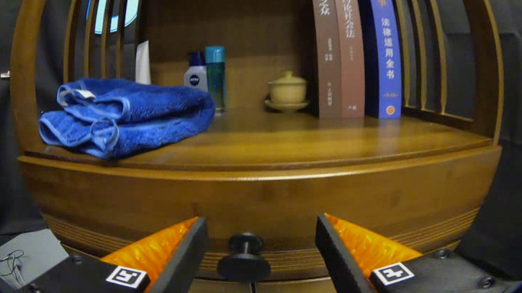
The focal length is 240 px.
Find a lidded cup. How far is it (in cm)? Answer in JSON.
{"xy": [288, 91], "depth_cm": 40.8}
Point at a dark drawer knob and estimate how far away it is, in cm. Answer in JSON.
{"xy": [243, 258], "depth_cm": 13.4}
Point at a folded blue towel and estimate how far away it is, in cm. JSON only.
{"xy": [127, 115], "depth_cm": 19.2}
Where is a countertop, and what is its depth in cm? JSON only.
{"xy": [299, 139], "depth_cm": 23.5}
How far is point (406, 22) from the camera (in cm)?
33.9
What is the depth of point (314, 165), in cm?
16.9
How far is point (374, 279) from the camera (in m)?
0.062
